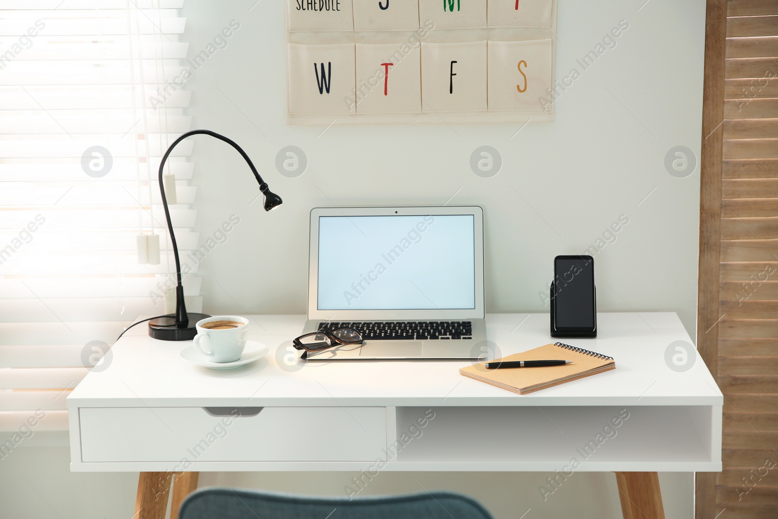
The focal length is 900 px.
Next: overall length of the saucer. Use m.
0.15
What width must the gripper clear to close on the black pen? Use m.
0.01
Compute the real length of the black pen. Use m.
0.14
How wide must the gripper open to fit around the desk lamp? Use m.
0.21
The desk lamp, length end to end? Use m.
0.38
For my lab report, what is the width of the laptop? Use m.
0.34
